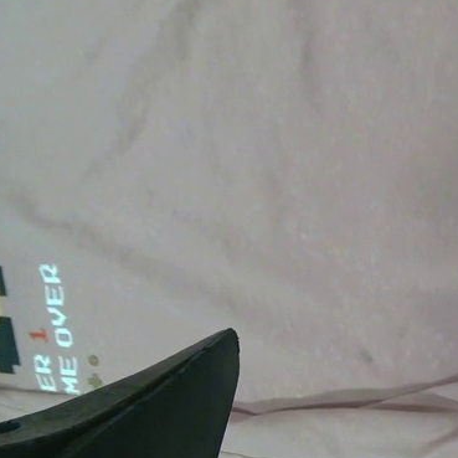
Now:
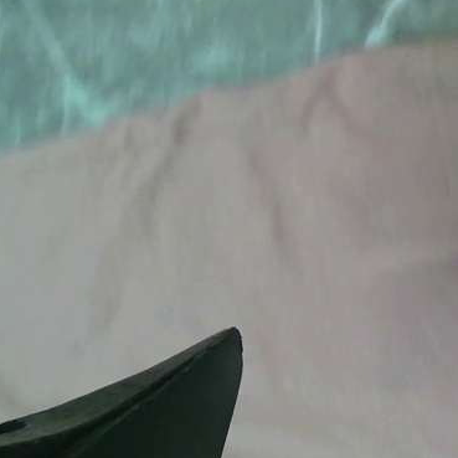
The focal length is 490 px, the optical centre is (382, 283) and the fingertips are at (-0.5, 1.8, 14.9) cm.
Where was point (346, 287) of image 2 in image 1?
[363, 132]
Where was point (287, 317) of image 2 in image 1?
[300, 157]
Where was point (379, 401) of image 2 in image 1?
[377, 259]
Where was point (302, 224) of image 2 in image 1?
[330, 59]
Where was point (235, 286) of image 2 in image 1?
[255, 118]
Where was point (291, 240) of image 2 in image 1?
[317, 75]
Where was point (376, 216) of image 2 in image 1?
[405, 59]
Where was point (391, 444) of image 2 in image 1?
[381, 306]
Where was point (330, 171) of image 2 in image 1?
[367, 4]
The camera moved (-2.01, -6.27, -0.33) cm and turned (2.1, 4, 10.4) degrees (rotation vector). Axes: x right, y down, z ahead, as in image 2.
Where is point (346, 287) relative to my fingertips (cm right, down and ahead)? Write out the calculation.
In image 1: (363, 132)
Lens distortion: small
Without the rotation = (363, 132) rotated by (-2.1, -4, -10.4) degrees = (304, 159)
Disparity in y = 159 - 287 = -128 px
Pixels from centre = 159 - 283 = -124 px
Depth = (focal length * move down - pixels from centre * move ahead) / disparity = (490 * (-6.27) - (-124) * (-0.33)) / (-128) = (-3072.3 - 40.92) / (-128) = -3113.22 / (-128) = 24.3 cm
Right of the camera = (x - centre x) * depth / focal length = (346 - 382) * 24.3 / 490 = -1.8 cm
Down from the camera = (y - centre y) * depth / focal length = (287 - 283) * 24.3 / 490 = 0.2 cm
From the fingertips = (right, down, depth) - fingertips = (-1.8, 0.2, 24.3) - (-0.5, 1.8, 14.9) = (-1.3, -1.6, 9.4) cm
Is that point where the fingertips would close? no
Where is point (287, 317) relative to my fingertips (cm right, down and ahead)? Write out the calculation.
In image 1: (300, 157)
Lens distortion: small
Without the rotation = (300, 157) rotated by (-2.1, -4, -10.4) degrees = (245, 194)
Disparity in y = 194 - 317 = -123 px
Pixels from centre = 194 - 283 = -89 px
Depth = (focal length * move down - pixels from centre * move ahead) / disparity = (490 * (-6.27) - (-89) * (-0.33)) / (-123) = (-3072.3 - 29.37) / (-123) = -3101.67 / (-123) = 25.2 cm
Right of the camera = (x - centre x) * depth / focal length = (287 - 382) * 25.2 / 490 = -4.9 cm
Down from the camera = (y - centre y) * depth / focal length = (317 - 283) * 25.2 / 490 = 1.7 cm
From the fingertips = (right, down, depth) - fingertips = (-4.9, 1.7, 25.2) - (-0.5, 1.8, 14.9) = (-4.4, -0.1, 10.3) cm
Is that point where the fingertips would close? no
